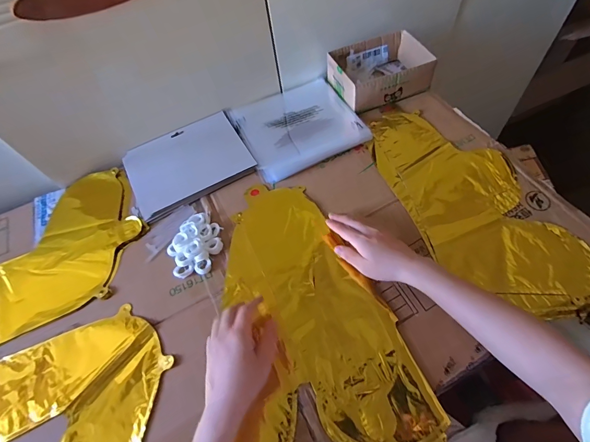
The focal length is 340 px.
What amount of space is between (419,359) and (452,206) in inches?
9.49

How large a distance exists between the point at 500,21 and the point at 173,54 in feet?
3.418

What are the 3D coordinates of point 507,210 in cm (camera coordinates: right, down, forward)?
(35.1, -1.8, 52.6)

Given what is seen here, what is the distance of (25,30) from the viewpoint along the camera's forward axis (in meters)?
0.500

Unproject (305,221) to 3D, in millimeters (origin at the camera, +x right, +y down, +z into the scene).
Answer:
(19, -1, 541)

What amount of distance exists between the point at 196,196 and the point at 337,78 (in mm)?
356

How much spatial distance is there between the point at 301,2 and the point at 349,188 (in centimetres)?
37.1

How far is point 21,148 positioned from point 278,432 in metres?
0.571

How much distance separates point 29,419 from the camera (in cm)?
45.2

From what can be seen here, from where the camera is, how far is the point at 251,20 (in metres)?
0.629

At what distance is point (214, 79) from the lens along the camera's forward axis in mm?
671

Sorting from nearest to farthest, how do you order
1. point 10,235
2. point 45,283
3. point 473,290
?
point 473,290, point 45,283, point 10,235

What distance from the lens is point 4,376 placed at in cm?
48.6

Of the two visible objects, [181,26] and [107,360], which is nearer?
[107,360]

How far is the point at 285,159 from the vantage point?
0.611 metres

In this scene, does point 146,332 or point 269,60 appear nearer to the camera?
point 146,332

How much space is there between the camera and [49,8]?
0.440 m

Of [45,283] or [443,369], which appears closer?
[443,369]

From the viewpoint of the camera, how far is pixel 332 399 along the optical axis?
428 millimetres

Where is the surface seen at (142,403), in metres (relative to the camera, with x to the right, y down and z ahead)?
(-0.186, 0.223, 0.445)

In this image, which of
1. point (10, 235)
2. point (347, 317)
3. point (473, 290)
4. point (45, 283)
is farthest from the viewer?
point (10, 235)

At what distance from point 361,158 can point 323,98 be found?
0.182 metres

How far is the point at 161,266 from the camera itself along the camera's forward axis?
1.752ft
